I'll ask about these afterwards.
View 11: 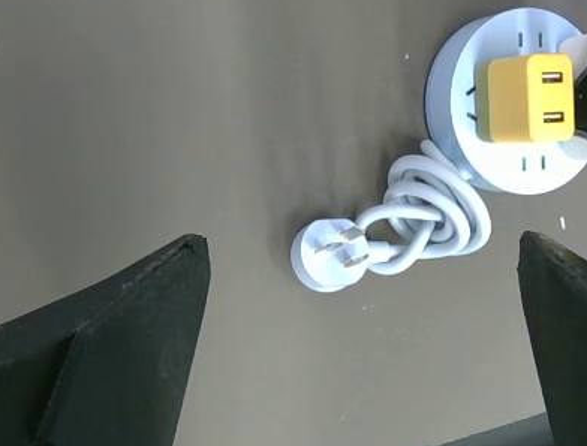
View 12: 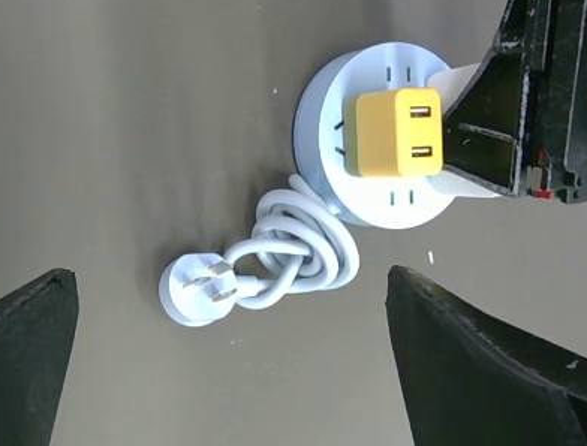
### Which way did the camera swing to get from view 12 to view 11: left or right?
left

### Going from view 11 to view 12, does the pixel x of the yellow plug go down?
yes

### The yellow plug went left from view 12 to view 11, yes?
no

